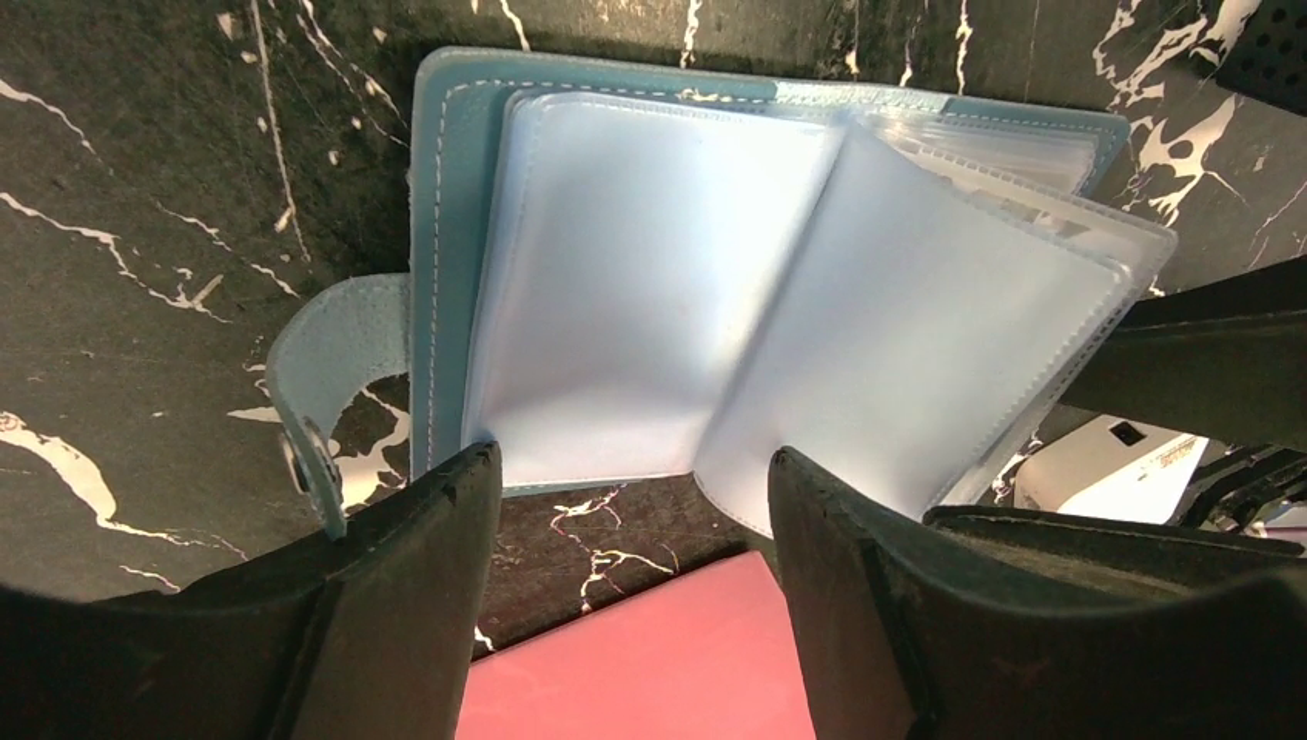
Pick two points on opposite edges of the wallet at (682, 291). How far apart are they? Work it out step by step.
Physical size ≈ 13.2 cm
Edges: (321, 293), (1144, 290)
Apparent size = √((1144 − 321)² + (293 − 290)²) = 823 px
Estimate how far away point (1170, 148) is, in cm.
16.9
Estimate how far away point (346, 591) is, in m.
0.074
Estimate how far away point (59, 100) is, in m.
0.085
